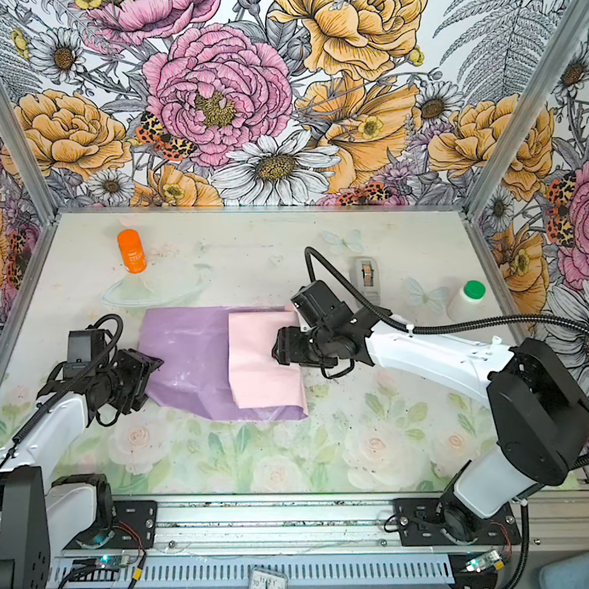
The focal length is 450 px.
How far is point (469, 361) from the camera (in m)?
0.508
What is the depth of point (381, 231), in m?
1.215
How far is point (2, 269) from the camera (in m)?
1.053
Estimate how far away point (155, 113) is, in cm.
106.1
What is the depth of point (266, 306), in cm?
104.6
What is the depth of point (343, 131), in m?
1.101
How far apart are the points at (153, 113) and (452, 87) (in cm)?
69.6
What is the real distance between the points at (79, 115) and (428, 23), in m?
0.802
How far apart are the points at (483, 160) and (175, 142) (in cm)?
80.5
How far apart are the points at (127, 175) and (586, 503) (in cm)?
121.0
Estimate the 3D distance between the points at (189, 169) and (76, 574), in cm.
88.8
